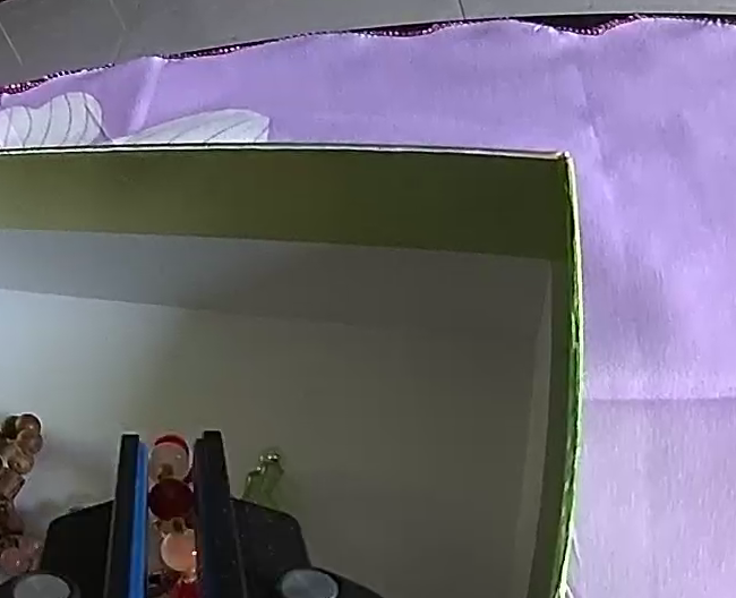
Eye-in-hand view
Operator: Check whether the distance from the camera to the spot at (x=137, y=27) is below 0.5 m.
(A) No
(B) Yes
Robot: A
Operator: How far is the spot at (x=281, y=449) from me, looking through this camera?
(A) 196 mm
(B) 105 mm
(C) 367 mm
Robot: A
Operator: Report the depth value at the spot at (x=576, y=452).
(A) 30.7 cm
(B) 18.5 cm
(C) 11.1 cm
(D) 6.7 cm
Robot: C
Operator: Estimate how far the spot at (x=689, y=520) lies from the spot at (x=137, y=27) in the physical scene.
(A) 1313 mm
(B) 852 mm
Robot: A
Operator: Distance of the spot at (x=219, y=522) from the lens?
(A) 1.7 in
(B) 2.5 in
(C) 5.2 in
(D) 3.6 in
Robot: D
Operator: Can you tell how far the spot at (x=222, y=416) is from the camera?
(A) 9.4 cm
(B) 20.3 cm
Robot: B
